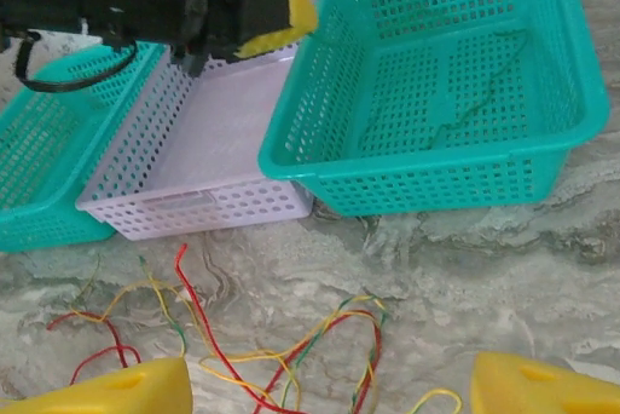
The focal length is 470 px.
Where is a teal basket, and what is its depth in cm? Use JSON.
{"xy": [442, 88], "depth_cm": 53.0}
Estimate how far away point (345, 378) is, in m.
0.359
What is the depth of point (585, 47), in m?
0.343
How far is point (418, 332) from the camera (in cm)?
36.2
